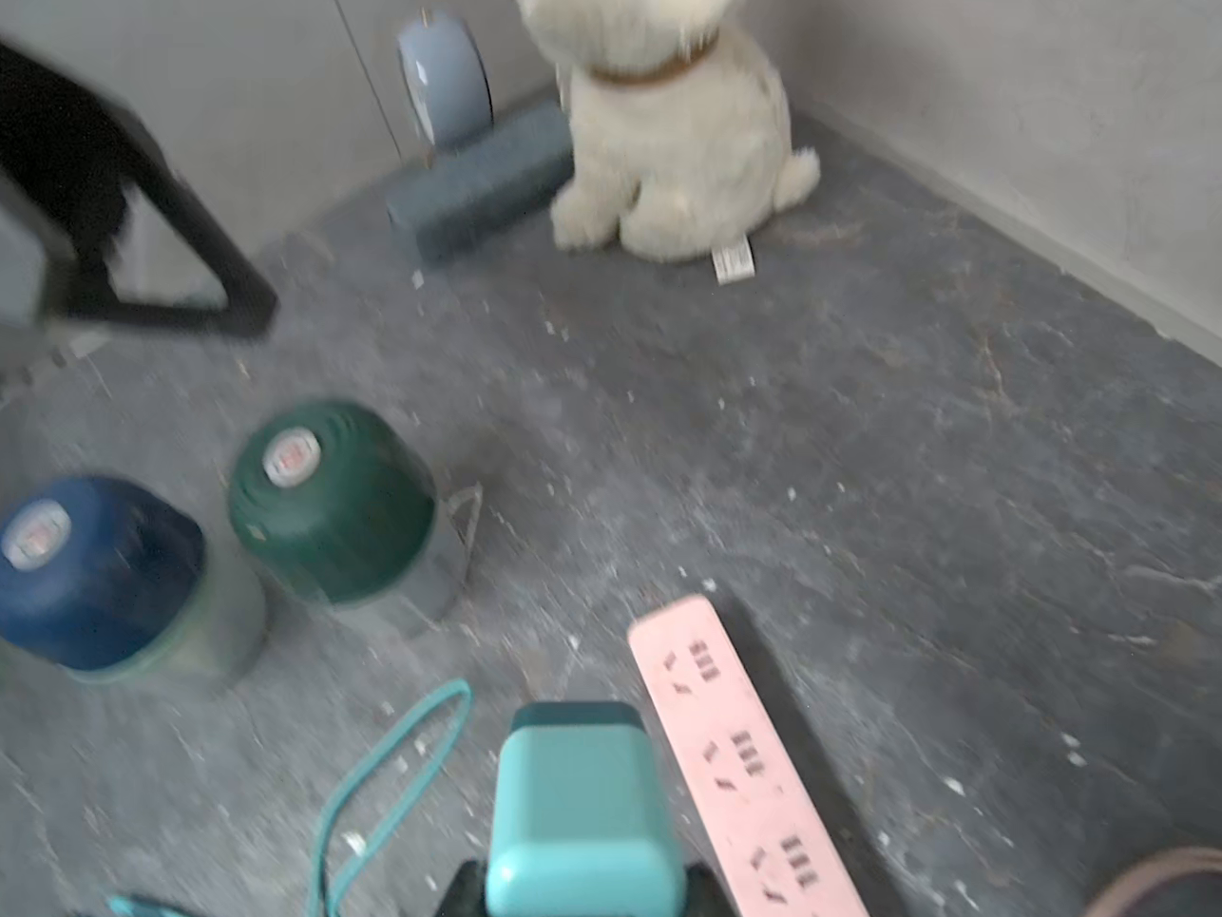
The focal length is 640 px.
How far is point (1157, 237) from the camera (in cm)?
36.2
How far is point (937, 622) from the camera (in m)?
0.32
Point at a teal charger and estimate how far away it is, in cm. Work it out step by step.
Position in the image: (587, 869)
Edge pixels: (486, 898), (683, 898)
Apparent span = 683 - 486 = 197 px
Physical span ≈ 2.3 cm
Distance = focal length · physical span / apparent span = 640 · 2.3 / 197 = 7.5 cm
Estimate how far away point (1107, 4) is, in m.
0.34
